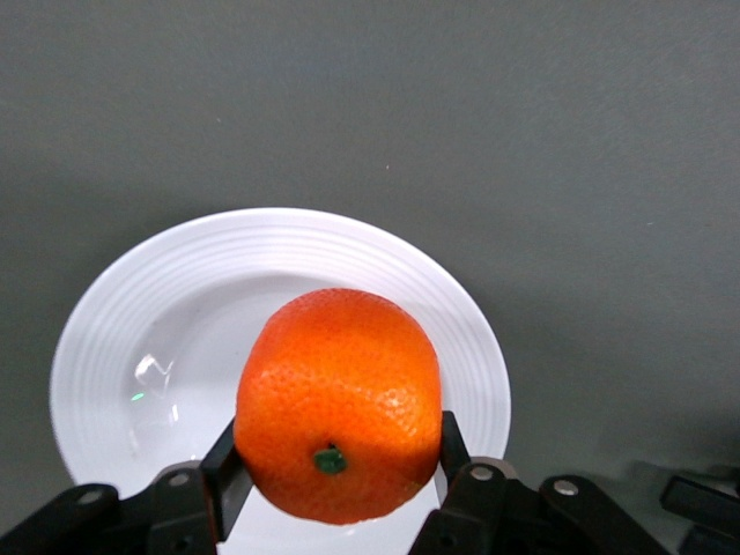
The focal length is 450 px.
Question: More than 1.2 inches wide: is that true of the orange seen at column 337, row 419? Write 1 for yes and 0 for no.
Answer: 1

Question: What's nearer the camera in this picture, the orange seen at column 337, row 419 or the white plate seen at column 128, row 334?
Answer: orange

